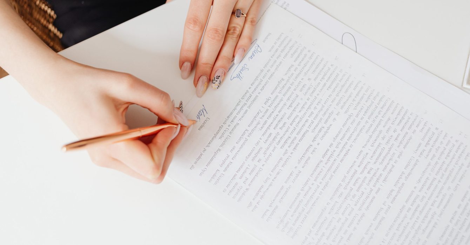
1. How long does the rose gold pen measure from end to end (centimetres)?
Around 13.3 cm.
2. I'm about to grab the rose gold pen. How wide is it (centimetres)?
Around 0.9 cm.
